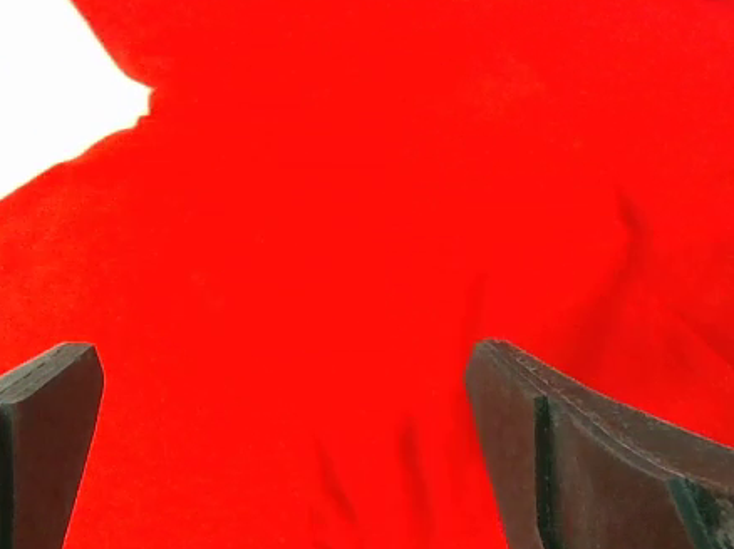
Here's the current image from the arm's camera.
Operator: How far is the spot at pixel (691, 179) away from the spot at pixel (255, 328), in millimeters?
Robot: approx 173 millimeters
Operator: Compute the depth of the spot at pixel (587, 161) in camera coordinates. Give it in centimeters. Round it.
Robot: 25 centimeters.
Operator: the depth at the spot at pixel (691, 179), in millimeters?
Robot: Approximately 236 millimeters.
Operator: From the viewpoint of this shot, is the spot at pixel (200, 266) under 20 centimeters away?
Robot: No.
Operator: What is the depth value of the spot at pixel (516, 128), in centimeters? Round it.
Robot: Close to 25 centimeters.
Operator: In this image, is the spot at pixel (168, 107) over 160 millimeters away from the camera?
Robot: Yes.
